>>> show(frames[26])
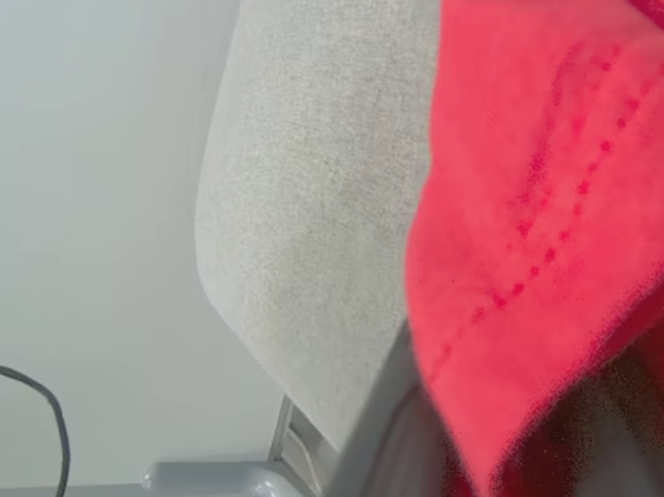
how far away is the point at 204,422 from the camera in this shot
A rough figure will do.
108 centimeters
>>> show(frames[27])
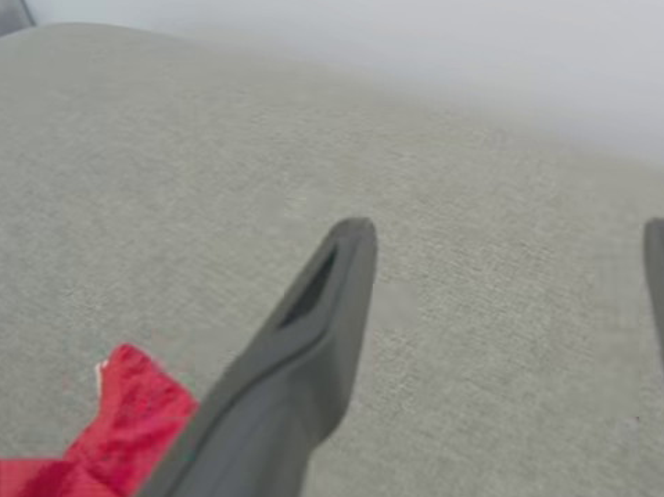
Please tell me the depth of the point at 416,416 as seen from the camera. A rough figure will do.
30 centimeters
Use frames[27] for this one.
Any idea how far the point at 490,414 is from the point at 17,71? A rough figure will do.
51 centimeters
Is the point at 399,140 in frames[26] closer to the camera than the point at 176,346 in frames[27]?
yes
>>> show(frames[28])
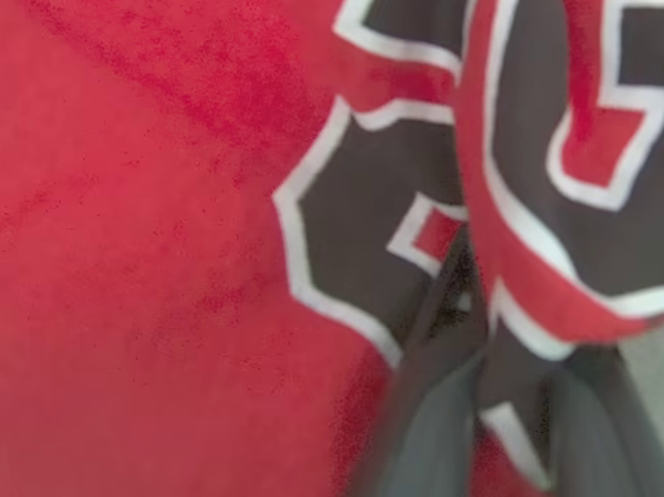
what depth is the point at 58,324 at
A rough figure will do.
15 centimeters
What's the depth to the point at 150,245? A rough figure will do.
14 centimeters
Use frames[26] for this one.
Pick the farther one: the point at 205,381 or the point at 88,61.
the point at 205,381
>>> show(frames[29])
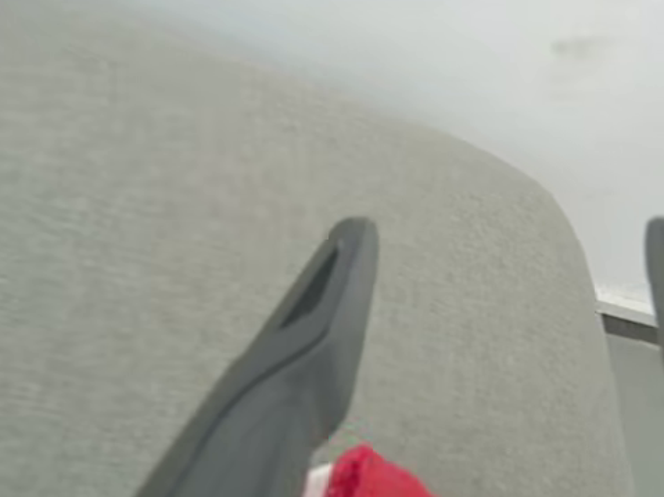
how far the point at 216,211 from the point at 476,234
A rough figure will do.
14 centimeters
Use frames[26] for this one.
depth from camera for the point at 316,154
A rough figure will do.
32 centimeters
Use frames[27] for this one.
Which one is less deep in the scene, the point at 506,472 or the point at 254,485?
the point at 254,485
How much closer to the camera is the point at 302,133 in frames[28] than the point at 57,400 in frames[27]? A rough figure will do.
21 centimeters
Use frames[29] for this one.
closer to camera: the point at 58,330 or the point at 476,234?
the point at 58,330
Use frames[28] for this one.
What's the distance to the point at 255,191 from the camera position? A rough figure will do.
14 centimeters
